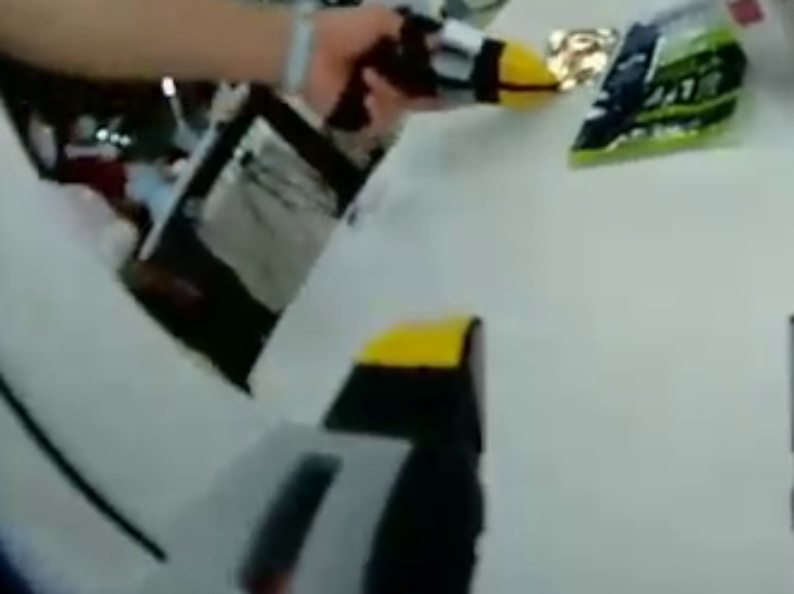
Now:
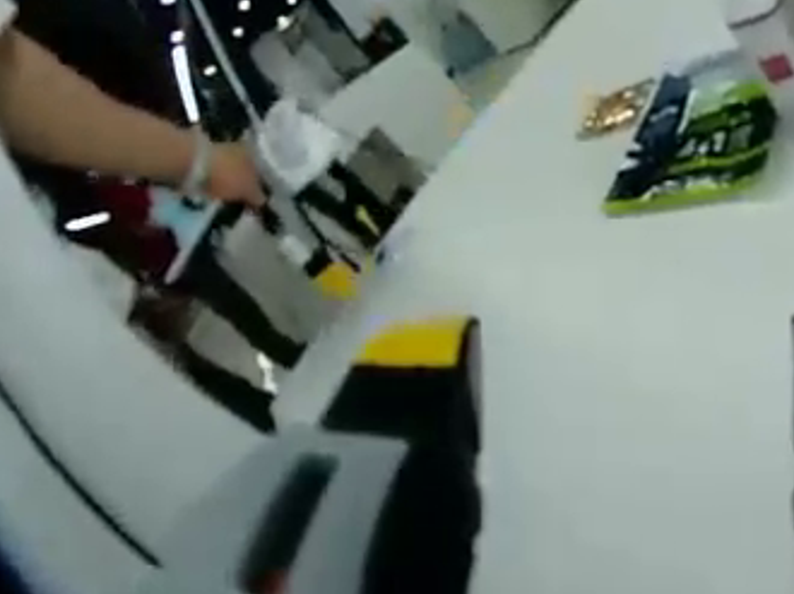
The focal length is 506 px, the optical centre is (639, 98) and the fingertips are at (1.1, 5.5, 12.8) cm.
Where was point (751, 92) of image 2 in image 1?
[721, 39]
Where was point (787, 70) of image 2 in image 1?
[757, 14]
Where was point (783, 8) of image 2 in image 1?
out of view
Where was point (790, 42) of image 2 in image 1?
out of view
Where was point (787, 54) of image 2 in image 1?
out of view
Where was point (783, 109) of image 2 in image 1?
[752, 55]
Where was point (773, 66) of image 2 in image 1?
[741, 8]
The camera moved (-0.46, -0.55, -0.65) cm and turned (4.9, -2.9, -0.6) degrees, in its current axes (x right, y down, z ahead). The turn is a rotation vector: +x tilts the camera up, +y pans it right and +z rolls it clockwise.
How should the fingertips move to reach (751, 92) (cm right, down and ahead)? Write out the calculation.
Same point in image 1: (721, 39)
Lens distortion: small
With the camera's turn undone = (721, 39) rotated by (-4.9, 2.9, 0.6) degrees = (747, 83)
Parallax in y = 83 - 92 = -9 px, too small to triangulate
Estimated depth ≈ 32.2 cm
Right of the camera ≈ 7.3 cm
Down from the camera ≈ -0.4 cm
From the fingertips = (right, down, depth) - fingertips = (7.3, -0.4, 32.2) - (1.1, 5.5, 12.8) = (6.2, -5.9, 19.4) cm
If I closed now, would that point be between the fingertips? no
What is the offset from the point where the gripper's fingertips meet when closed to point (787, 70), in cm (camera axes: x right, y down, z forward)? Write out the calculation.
Same point in image 1: (757, 14)
Lens distortion: too large to triangulate
Estimated depth ≈ 23.9 cm
Right of the camera ≈ 7.2 cm
Down from the camera ≈ -1.4 cm
From the fingertips = (right, down, depth) - fingertips = (7.2, -1.4, 23.9) - (1.1, 5.5, 12.8) = (6.1, -6.9, 11.1) cm
If I closed now, would that point be between the fingertips? no
